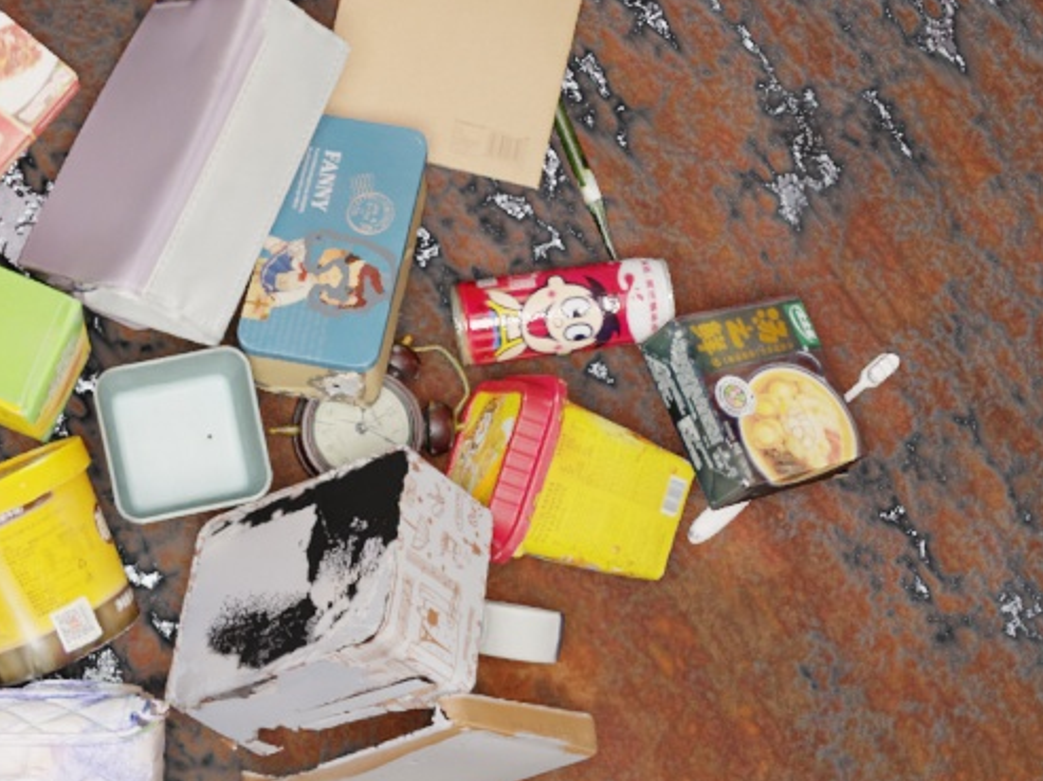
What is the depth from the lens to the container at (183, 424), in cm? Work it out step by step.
Edge pixels: (104, 452), (262, 419)
Actual size across the line of sight ~ 9.6 cm
Apparent size = sqrt((262 - 104)**2 + (452 - 419)**2) = 161 px
Focal length ~ 1940 px
Distance from the camera = focal length * actual size / apparent size = 1940 * 9.6 / 161 = 115.7 cm
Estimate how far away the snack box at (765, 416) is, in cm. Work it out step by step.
Edge pixels: (706, 310), (784, 489)
Actual size across the line of sight ~ 11.9 cm
Apparent size = sqrt((784 - 706)**2 + (489 - 310)**2) = 195 px
Distance from the camera = focal length * actual size / apparent size = 1940 * 11.9 / 195 = 118.4 cm
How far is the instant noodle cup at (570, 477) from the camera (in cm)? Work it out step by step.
Edge pixels: (446, 471), (693, 472)
Actual size across the line of sight ~ 15.0 cm
Apparent size = sqrt((693 - 446)**2 + (472 - 471)**2) = 247 px
Distance from the camera = focal length * actual size / apparent size = 1940 * 15.0 / 247 = 117.8 cm
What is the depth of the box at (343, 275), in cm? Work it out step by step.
Edge pixels: (365, 121), (299, 396)
Actual size across the line of sight ~ 17.0 cm
Apparent size = sqrt((365 - 299)**2 + (396 - 121)**2) = 283 px
Distance from the camera = focal length * actual size / apparent size = 1940 * 17.0 / 283 = 116.5 cm
